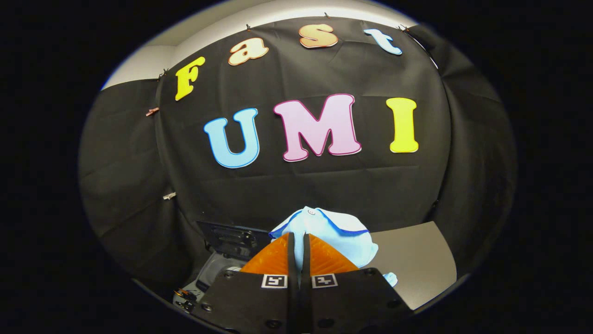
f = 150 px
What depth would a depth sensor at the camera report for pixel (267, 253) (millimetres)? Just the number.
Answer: 102
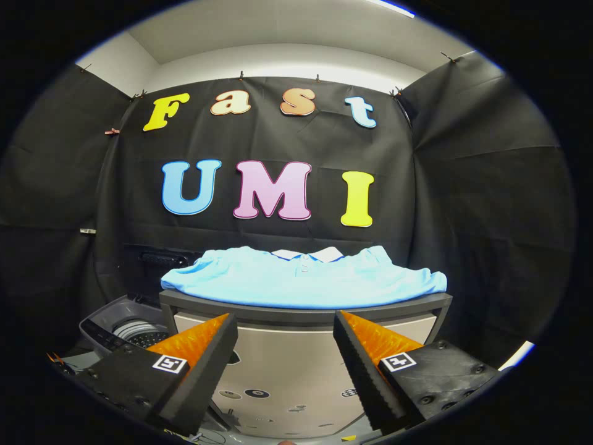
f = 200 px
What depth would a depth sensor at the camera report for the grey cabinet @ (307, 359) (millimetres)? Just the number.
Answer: 200
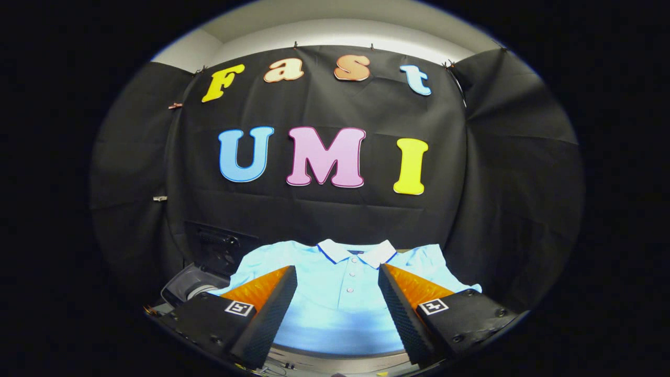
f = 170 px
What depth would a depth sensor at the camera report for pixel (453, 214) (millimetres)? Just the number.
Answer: 777
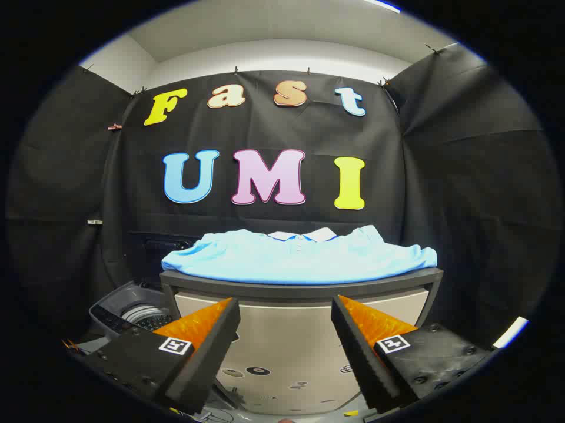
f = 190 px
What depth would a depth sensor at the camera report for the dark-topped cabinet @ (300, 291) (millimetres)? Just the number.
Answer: 194
